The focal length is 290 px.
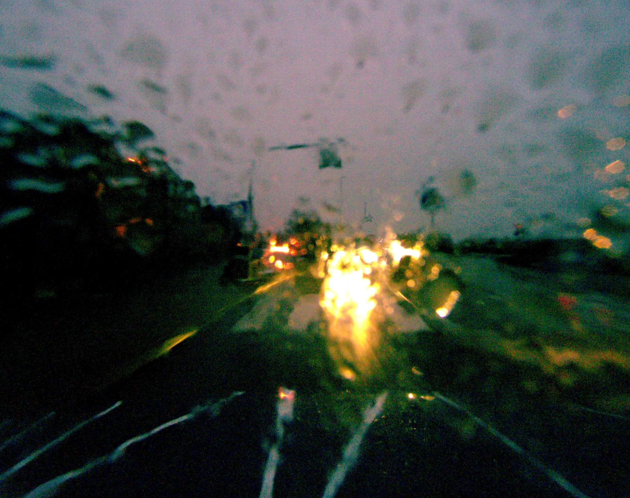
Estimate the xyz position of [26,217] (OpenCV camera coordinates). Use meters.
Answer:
(-19.24, -2.08, 17.31)

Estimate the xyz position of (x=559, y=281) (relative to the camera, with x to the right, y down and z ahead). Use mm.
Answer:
(3293, 445, 4208)

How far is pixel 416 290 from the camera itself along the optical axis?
31.7 ft

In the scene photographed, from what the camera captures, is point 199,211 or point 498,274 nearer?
point 498,274

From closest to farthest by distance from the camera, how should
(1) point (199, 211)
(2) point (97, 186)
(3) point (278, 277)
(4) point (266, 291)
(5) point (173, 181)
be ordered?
(4) point (266, 291)
(3) point (278, 277)
(2) point (97, 186)
(5) point (173, 181)
(1) point (199, 211)

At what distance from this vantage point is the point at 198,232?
32568 millimetres

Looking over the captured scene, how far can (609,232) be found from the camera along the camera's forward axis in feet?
13.1

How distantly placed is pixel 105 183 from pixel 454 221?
941 inches

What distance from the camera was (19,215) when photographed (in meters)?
17.2

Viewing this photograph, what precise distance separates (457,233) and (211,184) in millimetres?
9186

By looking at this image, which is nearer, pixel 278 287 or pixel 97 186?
pixel 278 287

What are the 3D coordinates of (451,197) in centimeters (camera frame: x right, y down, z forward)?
(440, -169, 978)

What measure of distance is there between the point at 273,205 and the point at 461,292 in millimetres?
7460

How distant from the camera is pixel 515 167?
435 centimetres

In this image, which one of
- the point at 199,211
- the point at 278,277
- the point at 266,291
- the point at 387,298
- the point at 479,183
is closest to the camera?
the point at 387,298

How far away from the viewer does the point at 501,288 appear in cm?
447

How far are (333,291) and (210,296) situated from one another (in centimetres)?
440

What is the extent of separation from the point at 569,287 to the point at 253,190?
32.9 feet

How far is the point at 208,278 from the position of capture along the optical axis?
48.5ft

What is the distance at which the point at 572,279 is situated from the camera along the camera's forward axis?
417cm

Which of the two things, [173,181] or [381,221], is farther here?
[173,181]

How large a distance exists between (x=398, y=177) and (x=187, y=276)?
11.4 m

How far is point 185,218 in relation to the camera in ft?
90.8
